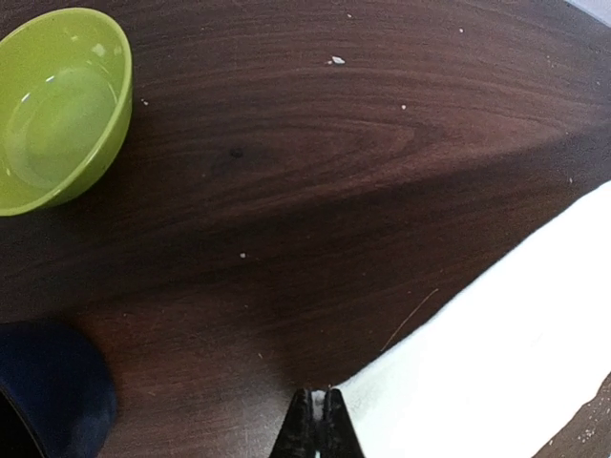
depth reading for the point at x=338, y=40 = 19.6 cm
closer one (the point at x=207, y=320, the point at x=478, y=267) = The point at x=207, y=320
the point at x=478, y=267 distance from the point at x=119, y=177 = 23.8 cm
